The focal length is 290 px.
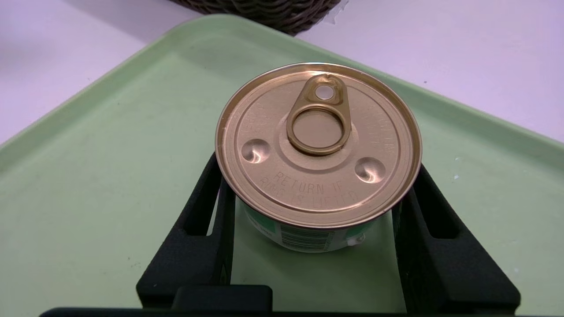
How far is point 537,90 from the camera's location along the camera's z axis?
151mm

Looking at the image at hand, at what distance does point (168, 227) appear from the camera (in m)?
0.126

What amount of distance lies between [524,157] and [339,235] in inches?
3.91

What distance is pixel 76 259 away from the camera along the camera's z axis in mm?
121

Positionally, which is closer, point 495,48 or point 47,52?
point 495,48

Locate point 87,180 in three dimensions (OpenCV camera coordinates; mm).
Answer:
(-100, 10, 144)

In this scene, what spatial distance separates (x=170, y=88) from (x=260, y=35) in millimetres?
66

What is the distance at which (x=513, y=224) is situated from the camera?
0.112 metres

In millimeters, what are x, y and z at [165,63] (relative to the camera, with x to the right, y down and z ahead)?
(-79, -64, 188)

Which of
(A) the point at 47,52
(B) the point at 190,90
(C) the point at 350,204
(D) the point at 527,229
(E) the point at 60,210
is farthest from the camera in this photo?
(A) the point at 47,52

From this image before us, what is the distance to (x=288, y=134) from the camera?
0.096m

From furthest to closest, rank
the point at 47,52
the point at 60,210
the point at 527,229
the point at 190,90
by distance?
1. the point at 47,52
2. the point at 190,90
3. the point at 60,210
4. the point at 527,229

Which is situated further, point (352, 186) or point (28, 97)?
point (28, 97)

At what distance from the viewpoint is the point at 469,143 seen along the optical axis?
13.3 centimetres

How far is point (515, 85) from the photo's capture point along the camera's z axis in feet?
0.509

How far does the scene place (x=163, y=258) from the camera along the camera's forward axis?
75mm

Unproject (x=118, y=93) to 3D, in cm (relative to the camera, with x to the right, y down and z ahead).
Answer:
(-10.2, -4.1, 17.5)

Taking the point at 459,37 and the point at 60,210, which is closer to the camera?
the point at 60,210

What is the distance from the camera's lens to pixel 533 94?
0.151 meters

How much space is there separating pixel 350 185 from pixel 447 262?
0.032 meters

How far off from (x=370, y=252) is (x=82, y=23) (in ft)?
0.908

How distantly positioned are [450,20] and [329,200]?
0.591ft
